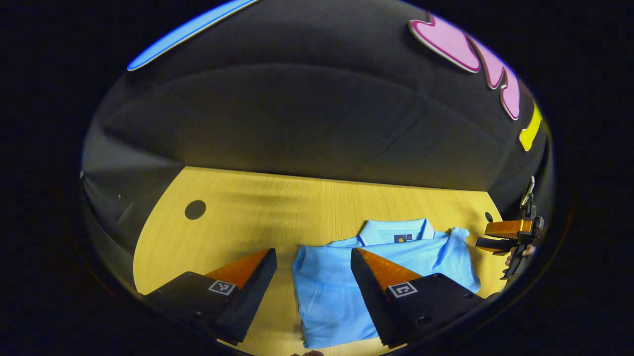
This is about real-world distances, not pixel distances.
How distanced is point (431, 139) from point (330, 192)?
236 millimetres

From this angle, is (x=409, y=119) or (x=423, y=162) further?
(x=423, y=162)

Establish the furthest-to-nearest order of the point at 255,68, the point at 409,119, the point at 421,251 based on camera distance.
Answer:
the point at 421,251 > the point at 409,119 > the point at 255,68

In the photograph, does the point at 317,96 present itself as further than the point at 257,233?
No

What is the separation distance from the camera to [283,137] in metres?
0.222

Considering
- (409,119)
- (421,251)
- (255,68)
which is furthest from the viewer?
(421,251)

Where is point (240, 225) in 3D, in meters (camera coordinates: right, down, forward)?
(-0.140, 0.092, 0.259)

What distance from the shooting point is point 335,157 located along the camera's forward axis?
26.4cm

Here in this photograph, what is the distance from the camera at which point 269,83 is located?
5.33 inches

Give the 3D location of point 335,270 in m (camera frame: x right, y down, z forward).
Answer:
(0.028, 0.152, 0.203)

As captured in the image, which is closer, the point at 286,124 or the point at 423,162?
the point at 286,124

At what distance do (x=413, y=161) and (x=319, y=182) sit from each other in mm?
209

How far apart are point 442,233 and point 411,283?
32.5 centimetres

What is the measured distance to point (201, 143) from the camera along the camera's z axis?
9.18 inches

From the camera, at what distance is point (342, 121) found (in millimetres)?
185

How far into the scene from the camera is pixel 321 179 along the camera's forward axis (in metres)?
0.367

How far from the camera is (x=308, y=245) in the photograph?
0.245 metres

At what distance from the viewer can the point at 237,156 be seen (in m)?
0.277

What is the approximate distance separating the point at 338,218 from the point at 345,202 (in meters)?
0.048

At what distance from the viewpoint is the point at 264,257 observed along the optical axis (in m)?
0.118

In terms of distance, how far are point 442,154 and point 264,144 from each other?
0.312 metres

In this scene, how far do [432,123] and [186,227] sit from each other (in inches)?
18.71

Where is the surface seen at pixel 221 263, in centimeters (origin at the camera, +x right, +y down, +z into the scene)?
(-15.8, 15.5, 19.5)
